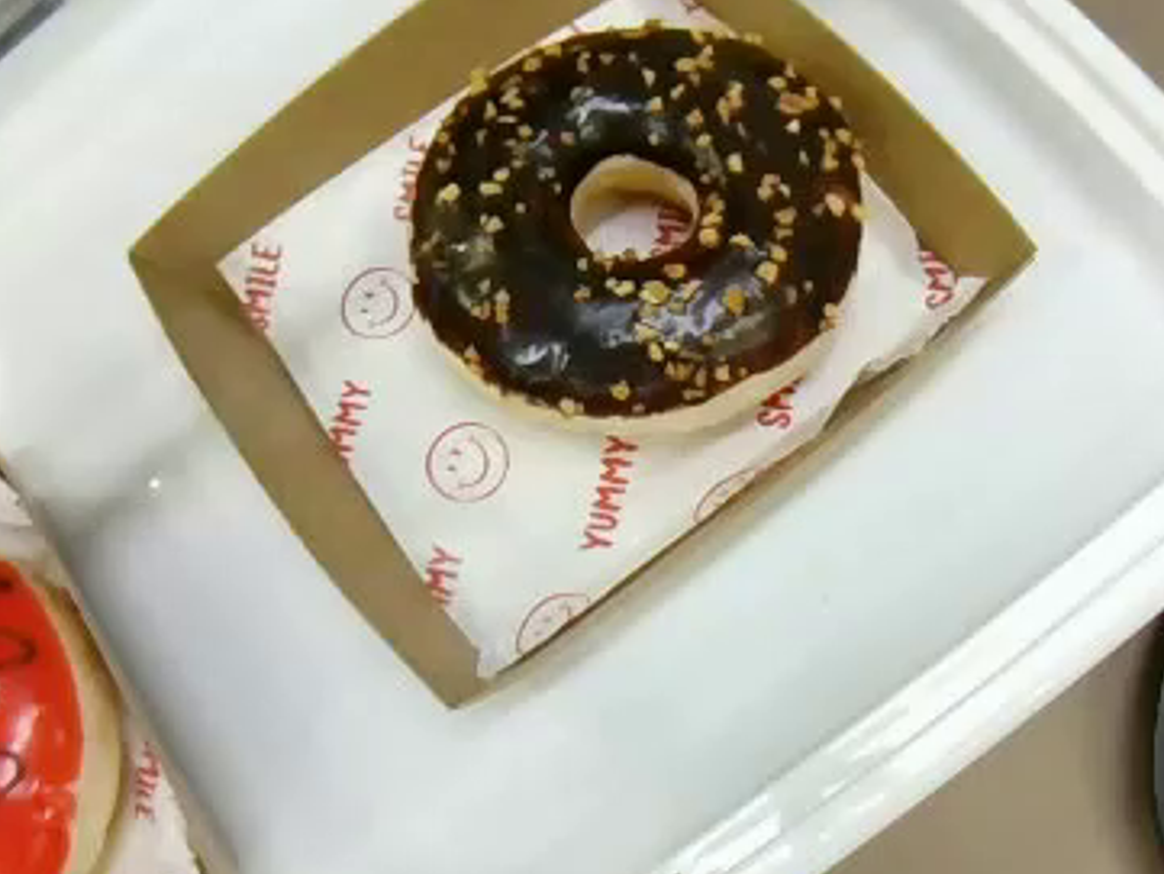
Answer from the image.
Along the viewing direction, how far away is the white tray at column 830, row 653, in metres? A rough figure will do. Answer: The camera sees the white tray at column 830, row 653 at a depth of 0.23 metres.
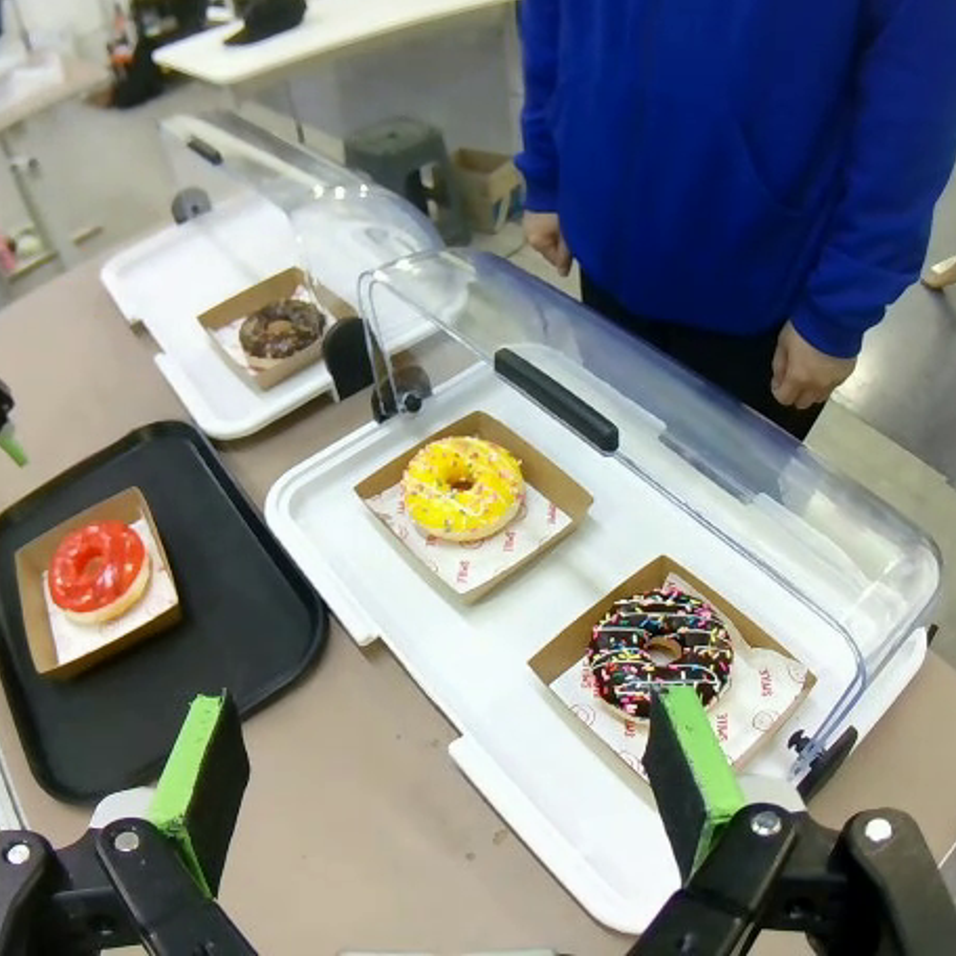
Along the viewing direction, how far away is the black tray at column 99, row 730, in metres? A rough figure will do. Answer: The camera sees the black tray at column 99, row 730 at a depth of 0.50 metres.
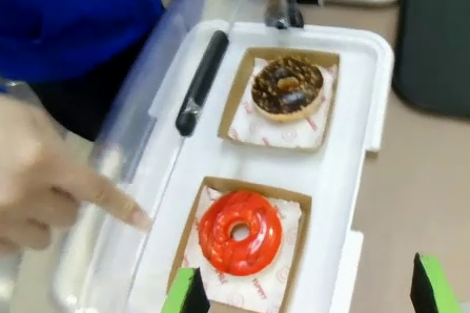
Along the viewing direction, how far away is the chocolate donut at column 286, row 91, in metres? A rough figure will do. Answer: The camera sees the chocolate donut at column 286, row 91 at a depth of 0.47 metres.
